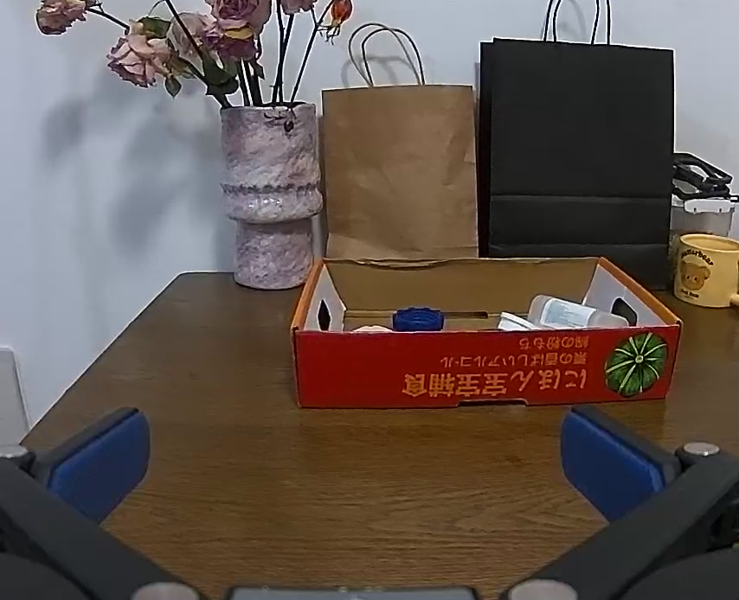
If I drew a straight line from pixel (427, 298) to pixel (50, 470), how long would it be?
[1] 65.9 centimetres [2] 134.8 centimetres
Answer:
1
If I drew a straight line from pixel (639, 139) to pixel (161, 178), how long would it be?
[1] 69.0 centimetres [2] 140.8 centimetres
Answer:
1
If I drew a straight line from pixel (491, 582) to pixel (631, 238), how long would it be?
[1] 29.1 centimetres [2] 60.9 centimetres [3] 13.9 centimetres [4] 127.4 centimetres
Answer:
2
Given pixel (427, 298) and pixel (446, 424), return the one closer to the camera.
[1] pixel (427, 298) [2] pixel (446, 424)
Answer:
2
